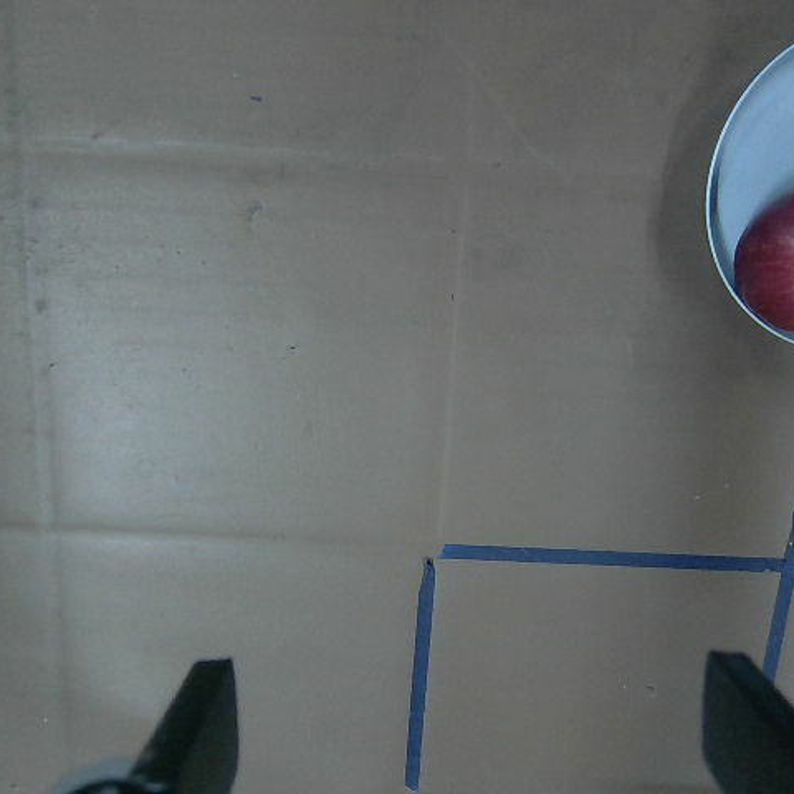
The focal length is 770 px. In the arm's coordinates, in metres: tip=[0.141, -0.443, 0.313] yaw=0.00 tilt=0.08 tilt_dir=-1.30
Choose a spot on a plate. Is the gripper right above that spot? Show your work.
Plate: pixel (766, 157)
Going straight down, the gripper lands at: (420, 402)
Gap right in the image: about 0.196 m
Gap up in the image: about 0.138 m
Image right, in the arm's axes = (cos(yaw), sin(yaw)) = (cos(0.00), sin(0.00)) = (1.000, 0.000)
Image up, in the arm's axes = (-sin(yaw), cos(yaw)) = (0.000, 1.000)
Move = gap right * image right + gap up * image up = 0.196 * (1.000, 0.000) + 0.138 * (0.000, 1.000) = (0.196, 0.138) m
Target = tip + move = (0.141, -0.443) + (0.196, 0.138) = (0.337, -0.305) m
Length of the move = sqrt(0.196^2 + 0.138^2) = 0.240 m
Lined up (within 0.02 m)? 0.240 >= 0.02, so no
